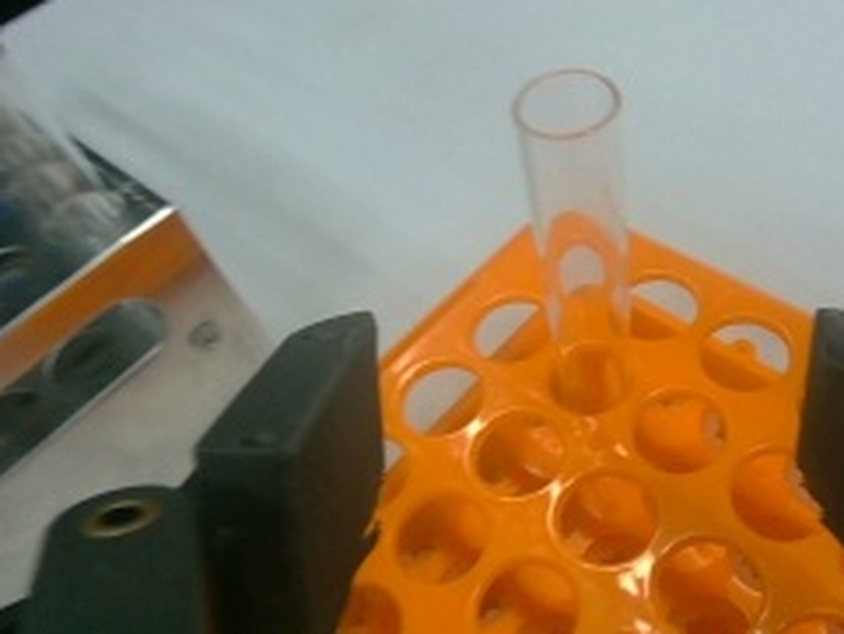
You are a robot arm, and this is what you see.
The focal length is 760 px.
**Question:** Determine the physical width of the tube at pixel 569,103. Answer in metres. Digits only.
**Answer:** 0.015

